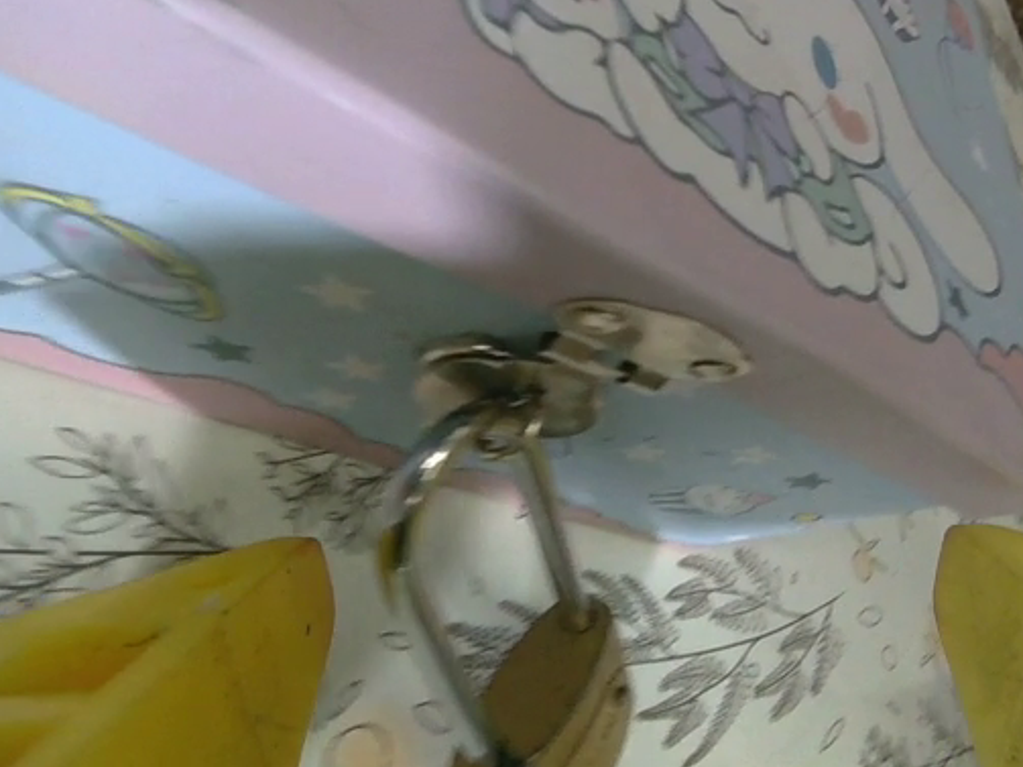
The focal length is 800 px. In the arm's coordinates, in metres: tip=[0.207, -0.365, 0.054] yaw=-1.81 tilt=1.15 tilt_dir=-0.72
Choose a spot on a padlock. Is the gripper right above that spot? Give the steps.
Padlock: pixel (554, 709)
Spot straight below the gripper: (549, 584)
Error right in the image ≈ 0.006 m
Error up in the image ≈ -0.015 m
Image right, in the arm's axes = (cos(yaw), sin(yaw)) = (cos(-1.81), sin(-1.81)) = (-0.237, -0.972)
Image up, in the arm's axes = (-sin(yaw), cos(yaw)) = (0.972, -0.237)
Move = error right * image right + error up * image up = 0.006 * (-0.237, -0.972) + (-0.015) * (0.972, -0.237) = (-0.016, -0.002) m
Target = tip + move = (0.207, -0.365) + (-0.016, -0.002) = (0.191, -0.367) m
Distance to move = sqrt((-0.016)^2 + (-0.002)^2) = 0.016 m
Lined up (within 0.02 m)? 0.016 < 0.02, so yes
